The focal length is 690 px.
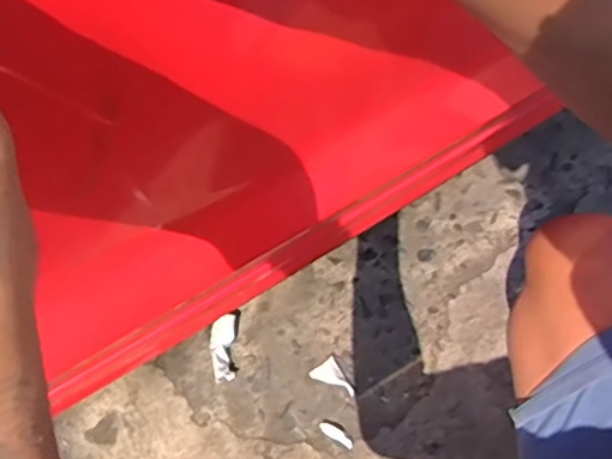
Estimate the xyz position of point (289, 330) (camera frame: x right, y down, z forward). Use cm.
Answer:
(-1.9, 12.1, 82.5)

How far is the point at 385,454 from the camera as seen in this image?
0.740m

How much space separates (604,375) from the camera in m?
0.499

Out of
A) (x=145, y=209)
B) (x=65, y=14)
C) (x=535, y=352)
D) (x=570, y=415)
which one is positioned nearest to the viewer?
(x=65, y=14)

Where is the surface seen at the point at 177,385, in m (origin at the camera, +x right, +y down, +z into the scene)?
(-0.148, 0.179, 0.786)

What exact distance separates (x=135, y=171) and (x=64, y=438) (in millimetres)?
317

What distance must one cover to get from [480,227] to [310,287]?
0.775ft

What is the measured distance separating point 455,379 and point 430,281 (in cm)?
13.0

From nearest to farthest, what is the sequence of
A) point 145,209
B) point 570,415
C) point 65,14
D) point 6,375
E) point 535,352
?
point 6,375
point 65,14
point 570,415
point 535,352
point 145,209

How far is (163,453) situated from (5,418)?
58.8cm

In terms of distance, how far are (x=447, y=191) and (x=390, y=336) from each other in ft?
0.762

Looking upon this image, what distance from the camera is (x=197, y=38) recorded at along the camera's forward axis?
1.001ft

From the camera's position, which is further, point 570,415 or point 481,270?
point 481,270

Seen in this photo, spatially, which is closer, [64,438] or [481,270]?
[64,438]

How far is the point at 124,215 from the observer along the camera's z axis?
82.1cm

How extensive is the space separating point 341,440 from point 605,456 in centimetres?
32.1

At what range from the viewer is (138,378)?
788mm

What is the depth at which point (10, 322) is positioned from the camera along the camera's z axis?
0.191 metres

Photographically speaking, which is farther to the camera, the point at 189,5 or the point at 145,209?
the point at 145,209

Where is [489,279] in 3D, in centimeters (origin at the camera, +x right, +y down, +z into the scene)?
(22.5, 6.2, 84.4)

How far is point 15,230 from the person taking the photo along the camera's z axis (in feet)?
0.630

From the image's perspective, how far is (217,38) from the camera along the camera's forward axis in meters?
0.313

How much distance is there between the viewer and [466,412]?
2.512ft
